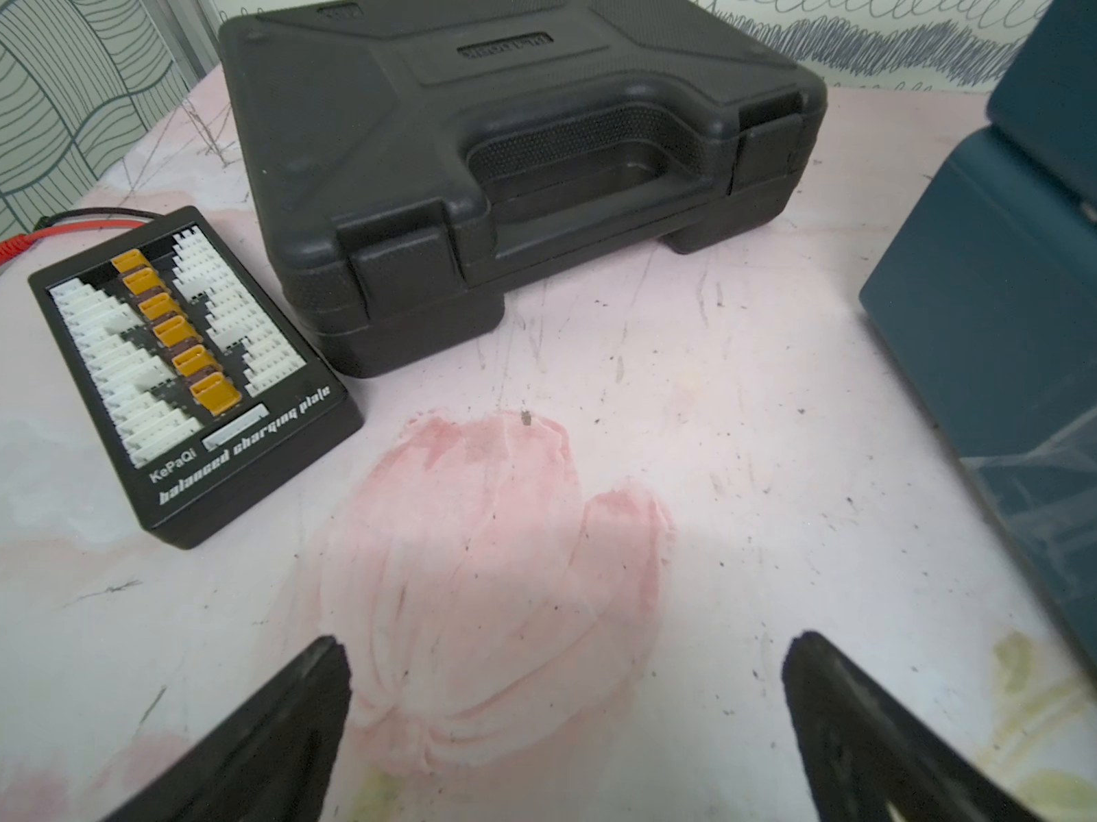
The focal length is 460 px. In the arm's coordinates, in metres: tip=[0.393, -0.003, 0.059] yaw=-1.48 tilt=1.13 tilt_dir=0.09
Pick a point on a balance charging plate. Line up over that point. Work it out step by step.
Balance charging plate: pixel (189, 369)
Going straight down, the gripper lands at: (570, 693)
Offset right in the image: about -0.134 m
Offset up in the image: about 0.091 m
Image right, in the arm's axes = (cos(yaw), sin(yaw)) = (cos(-1.48), sin(-1.48)) = (0.091, -0.996)
Image up, in the arm's axes = (-sin(yaw), cos(yaw)) = (0.996, 0.091)
Move = offset right * image right + offset up * image up = -0.134 * (0.091, -0.996) + 0.091 * (0.996, 0.091) = (0.078, 0.142) m
Goal = tip + move = (0.393, -0.003) + (0.078, 0.142) = (0.471, 0.139) m
Length of the move = sqrt(0.078^2 + 0.142^2) = 0.162 m
Lined up already (within 0.02 m)? 0.162 >= 0.02, so no
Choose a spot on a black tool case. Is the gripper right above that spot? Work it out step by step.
Black tool case: pixel (517, 164)
Going straight down, the gripper lands at: (570, 693)
Offset right in the image: about -0.021 m
Offset up in the image: about 0.170 m
Image right, in the arm's axes = (cos(yaw), sin(yaw)) = (cos(-1.48), sin(-1.48)) = (0.091, -0.996)
Image up, in the arm's axes = (-sin(yaw), cos(yaw)) = (0.996, 0.091)
Move = offset right * image right + offset up * image up = -0.021 * (0.091, -0.996) + 0.170 * (0.996, 0.091) = (0.167, 0.036) m
Goal = tip + move = (0.393, -0.003) + (0.167, 0.036) = (0.560, 0.033) m
Length of the move = sqrt(0.167^2 + 0.036^2) = 0.171 m
Lined up (within 0.02 m)? 0.171 >= 0.02, so no
